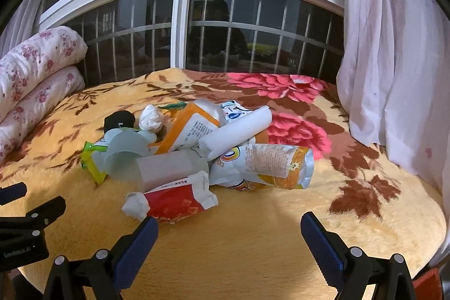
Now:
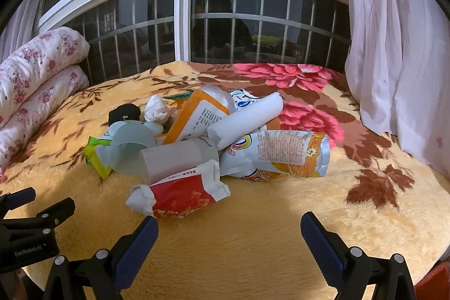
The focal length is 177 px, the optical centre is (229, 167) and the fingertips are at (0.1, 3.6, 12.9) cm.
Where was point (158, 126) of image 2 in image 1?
[152, 134]
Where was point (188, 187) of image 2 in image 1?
[180, 195]
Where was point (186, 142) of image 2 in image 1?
[178, 152]
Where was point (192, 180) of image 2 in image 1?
[183, 189]
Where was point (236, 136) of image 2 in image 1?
[225, 148]
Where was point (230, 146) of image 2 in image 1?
[219, 158]
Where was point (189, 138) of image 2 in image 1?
[181, 149]
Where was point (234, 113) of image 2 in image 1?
[225, 126]
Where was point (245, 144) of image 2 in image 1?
[234, 156]
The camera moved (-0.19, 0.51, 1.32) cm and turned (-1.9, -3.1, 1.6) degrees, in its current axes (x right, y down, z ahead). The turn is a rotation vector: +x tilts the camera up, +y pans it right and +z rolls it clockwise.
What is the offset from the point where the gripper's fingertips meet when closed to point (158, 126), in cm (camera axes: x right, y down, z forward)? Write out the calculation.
Match in image 1: (152, 134)
Lens distortion: small
Corrected for the turn = (152, 134) rotated by (1.9, 3.1, -1.6) degrees = (162, 131)
Shift in y = 131 − 126 = 5 px, too small to triangulate
Depth ≈ 22.4 cm
Right of the camera ≈ -9.7 cm
Down from the camera ≈ -5.6 cm
From the fingertips = (right, down, depth) − fingertips = (-9.7, -5.6, 22.4) − (0.1, 3.6, 12.9) = (-9.8, -9.2, 9.5) cm
Between the fingers? no
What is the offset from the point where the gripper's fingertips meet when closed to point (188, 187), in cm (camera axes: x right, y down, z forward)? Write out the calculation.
Match in image 1: (180, 195)
Lens distortion: small
Corrected for the turn = (180, 195) rotated by (1.9, 3.1, -1.6) degrees = (191, 190)
Shift in x = 191 − 188 = 3 px, too small to triangulate
Depth ≈ 14.1 cm
Right of the camera = (x − centre x) × depth ÷ focal length = (188 − 229) × 14.1 ÷ 177 = -3.3 cm
Down from the camera = (y − centre y) × depth ÷ focal length = (187 − 167) × 14.1 ÷ 177 = 1.6 cm
From the fingertips = (right, down, depth) − fingertips = (-3.3, 1.6, 14.1) − (0.1, 3.6, 12.9) = (-3.4, -2.0, 1.2) cm
Between the fingers? no
